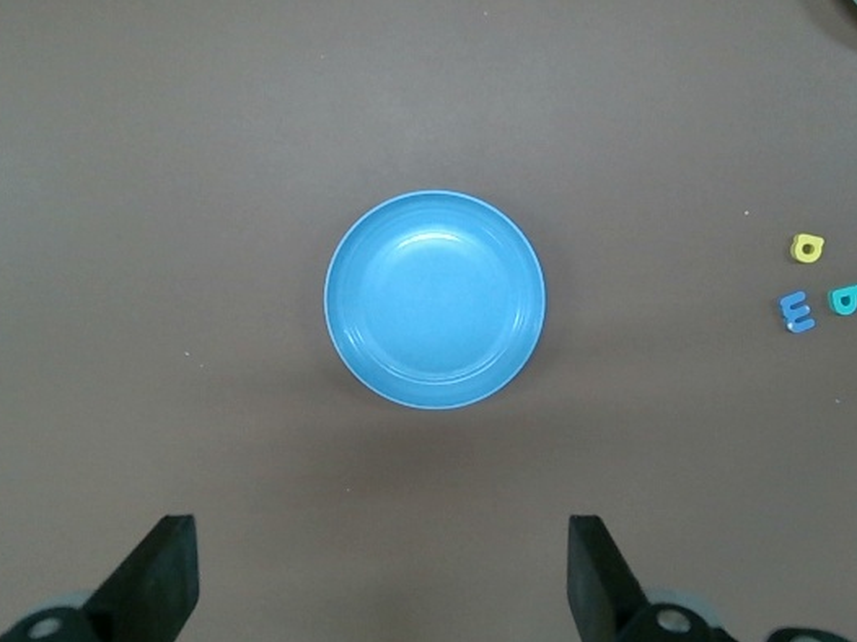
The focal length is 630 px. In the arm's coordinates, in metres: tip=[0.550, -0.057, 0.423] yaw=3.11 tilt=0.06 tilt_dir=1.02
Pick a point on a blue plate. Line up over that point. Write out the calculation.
Blue plate: pixel (435, 287)
Going straight down, the gripper lands at: (427, 293)
Error right in the image ~ 0.008 m
Error up in the image ~ 0.005 m
Image right, in the arm's axes = (cos(yaw), sin(yaw)) = (cos(3.11), sin(3.11)) = (-1.000, 0.032)
Image up, in the arm's axes = (-sin(yaw), cos(yaw)) = (-0.032, -1.000)
Move = error right * image right + error up * image up = 0.008 * (-1.000, 0.032) + 0.005 * (-0.032, -1.000) = (-0.008, -0.005) m
Target = tip + move = (0.550, -0.057) + (-0.008, -0.005) = (0.542, -0.062) m
Length of the move = sqrt((-0.008)**2 + (-0.005)**2) = 0.009 m
Lined up already (within 0.02 m)? 0.009 < 0.02, so yes
